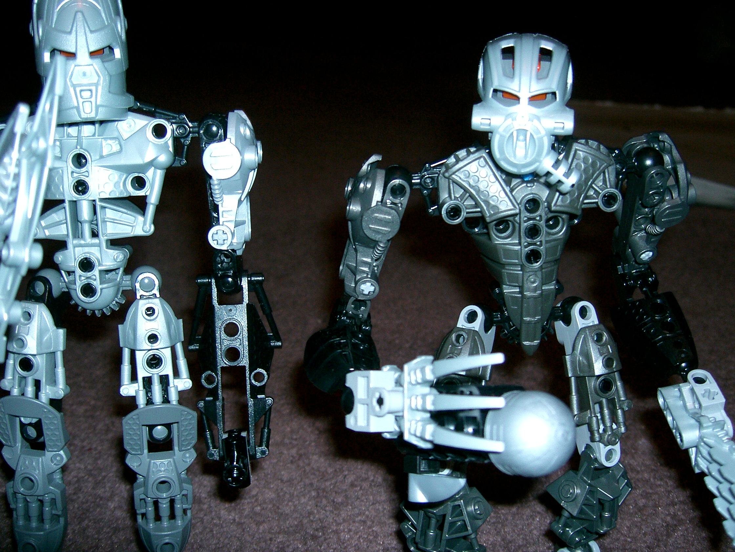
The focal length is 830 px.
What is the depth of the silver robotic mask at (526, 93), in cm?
25.4
